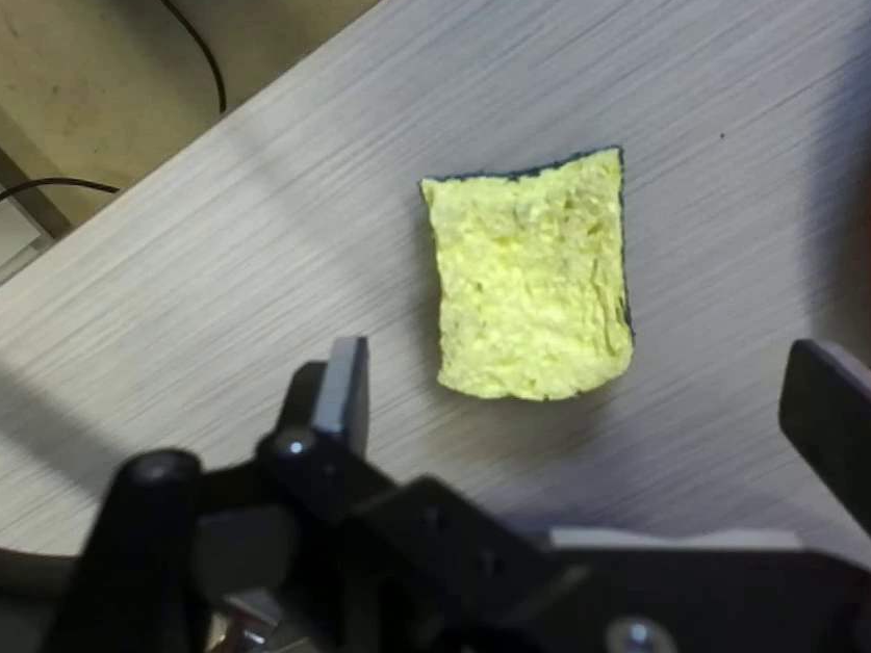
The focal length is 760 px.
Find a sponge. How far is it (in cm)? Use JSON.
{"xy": [535, 279], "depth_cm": 20.1}
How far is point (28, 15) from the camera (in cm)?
109.6
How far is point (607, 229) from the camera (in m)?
0.189
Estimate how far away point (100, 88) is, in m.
1.137
